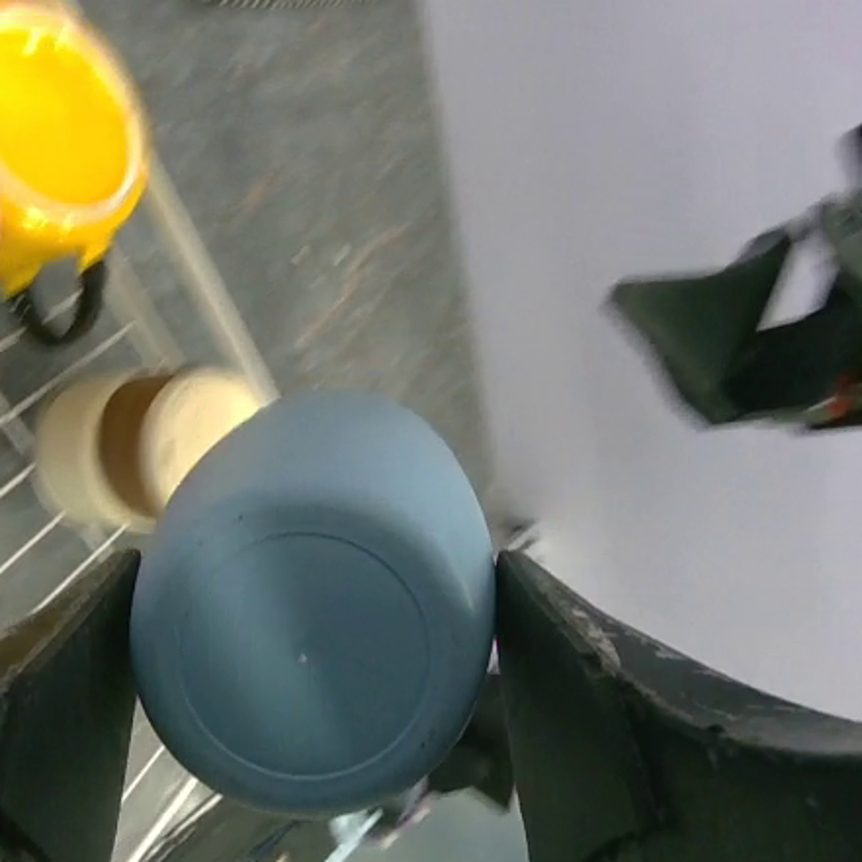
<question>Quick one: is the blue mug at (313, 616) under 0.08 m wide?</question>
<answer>Yes</answer>
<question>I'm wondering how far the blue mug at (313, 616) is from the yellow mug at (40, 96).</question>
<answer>Approx. 0.227 m</answer>
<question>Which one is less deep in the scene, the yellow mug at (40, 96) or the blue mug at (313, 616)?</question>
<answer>The blue mug</answer>
